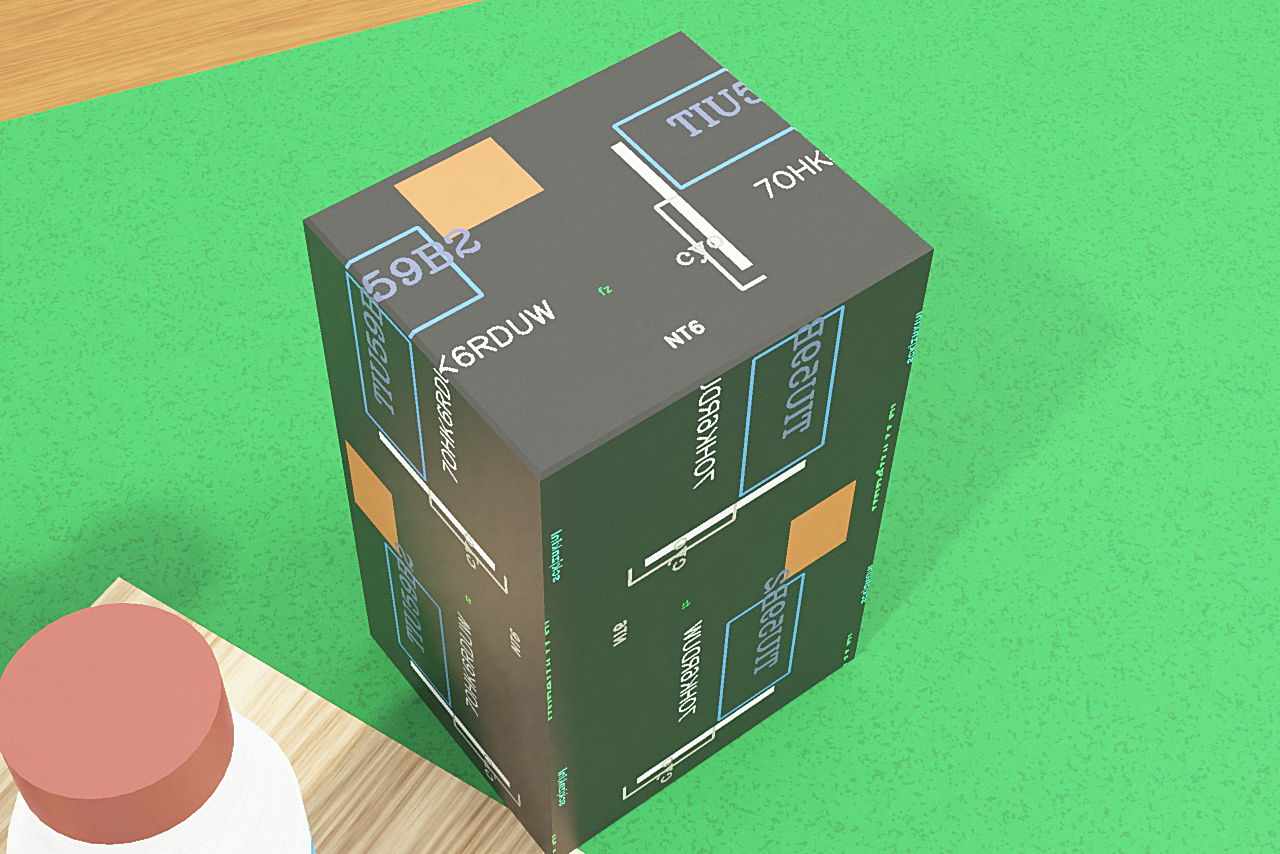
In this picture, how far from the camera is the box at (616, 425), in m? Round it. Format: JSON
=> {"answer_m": 0.29}
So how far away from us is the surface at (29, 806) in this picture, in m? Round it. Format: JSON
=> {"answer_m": 0.27}
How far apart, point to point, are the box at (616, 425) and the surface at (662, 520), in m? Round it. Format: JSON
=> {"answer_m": 0.03}
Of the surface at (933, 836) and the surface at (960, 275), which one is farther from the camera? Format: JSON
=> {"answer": "surface at (960, 275)"}
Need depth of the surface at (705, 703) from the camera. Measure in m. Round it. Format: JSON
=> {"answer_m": 0.38}
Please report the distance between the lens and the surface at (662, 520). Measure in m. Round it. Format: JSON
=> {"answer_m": 0.32}
